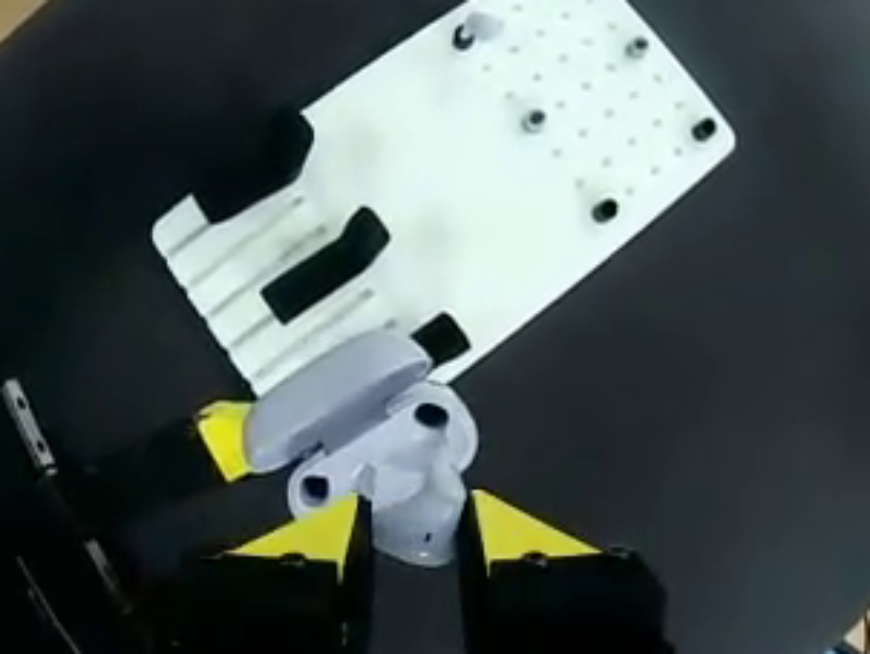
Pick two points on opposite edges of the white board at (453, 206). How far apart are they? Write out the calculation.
Physical span ~ 15.8 cm
Edge pixels: (354, 75), (535, 314)
Apparent span = sqrt((535 - 354)**2 + (314 - 75)**2) = 300 px
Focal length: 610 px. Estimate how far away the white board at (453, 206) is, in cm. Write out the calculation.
Distance from the camera = focal length * physical span / apparent span = 610 * 15.8 / 300 = 32.1 cm
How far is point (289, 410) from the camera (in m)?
0.13
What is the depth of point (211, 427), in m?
0.15
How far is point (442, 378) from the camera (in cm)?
30.5
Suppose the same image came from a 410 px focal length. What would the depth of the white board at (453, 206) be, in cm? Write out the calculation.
Distance from the camera = focal length * physical span / apparent span = 410 * 15.8 / 300 = 21.6 cm
